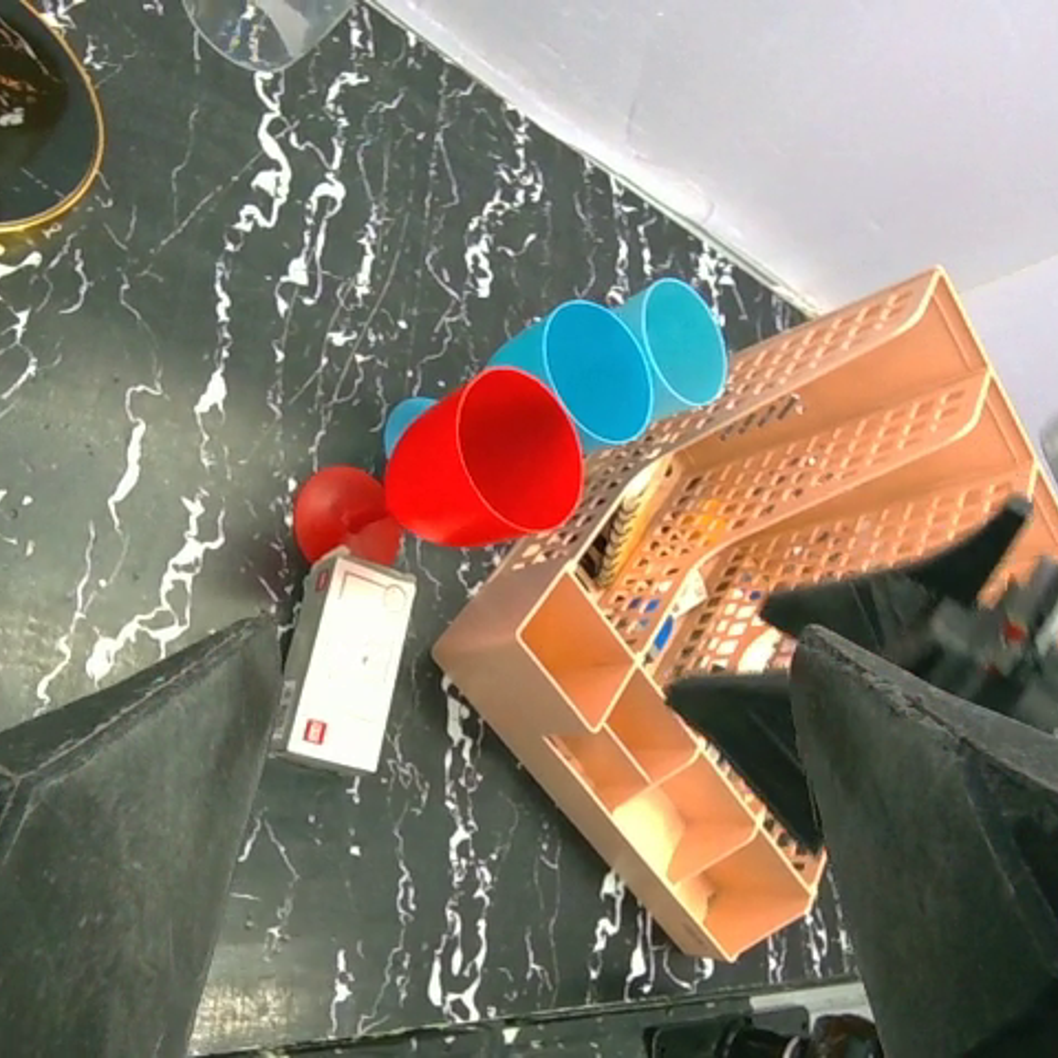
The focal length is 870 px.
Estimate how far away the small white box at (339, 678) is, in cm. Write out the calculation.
Real size ≈ 11.4 cm
Edges: (321, 766), (363, 563)
Size in the image = √((363 − 321)² + (766 − 563)²) = 207 px
Distance = focal length × real size ÷ size in the image = 870 × 11.4 ÷ 207 = 47.9 cm
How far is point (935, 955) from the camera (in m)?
0.093
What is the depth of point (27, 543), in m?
0.417
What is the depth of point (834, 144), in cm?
81.8
